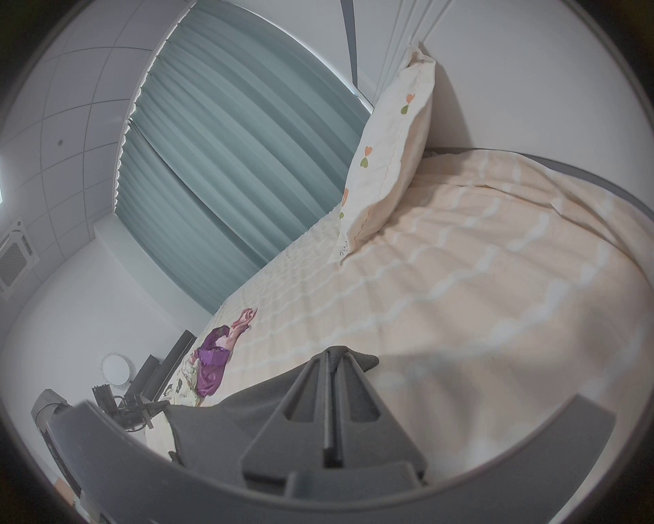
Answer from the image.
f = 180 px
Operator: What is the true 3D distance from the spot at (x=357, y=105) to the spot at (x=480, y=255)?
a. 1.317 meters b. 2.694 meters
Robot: a.
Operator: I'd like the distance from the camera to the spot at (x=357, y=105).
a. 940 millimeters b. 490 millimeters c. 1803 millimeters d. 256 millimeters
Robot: a.
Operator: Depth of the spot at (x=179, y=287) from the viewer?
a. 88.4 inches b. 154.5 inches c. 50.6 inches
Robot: a.
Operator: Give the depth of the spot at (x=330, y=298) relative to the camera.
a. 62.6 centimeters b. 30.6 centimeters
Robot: b.
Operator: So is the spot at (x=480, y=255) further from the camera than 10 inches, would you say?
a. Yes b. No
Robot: b.
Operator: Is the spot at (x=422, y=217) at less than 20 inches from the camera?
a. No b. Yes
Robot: b.
